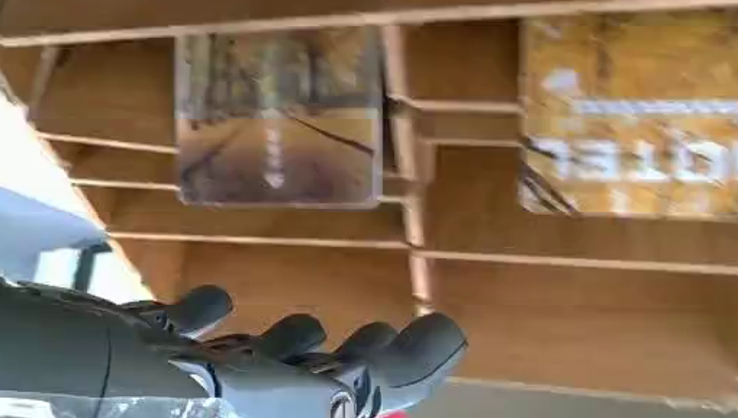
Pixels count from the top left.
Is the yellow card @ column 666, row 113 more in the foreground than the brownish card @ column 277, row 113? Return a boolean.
True

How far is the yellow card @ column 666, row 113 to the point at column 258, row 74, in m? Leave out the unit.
0.096

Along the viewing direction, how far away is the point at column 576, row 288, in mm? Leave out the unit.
238

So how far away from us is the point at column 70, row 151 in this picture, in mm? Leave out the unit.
185

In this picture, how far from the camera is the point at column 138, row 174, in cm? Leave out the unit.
18.4

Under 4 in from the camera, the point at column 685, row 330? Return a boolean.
False

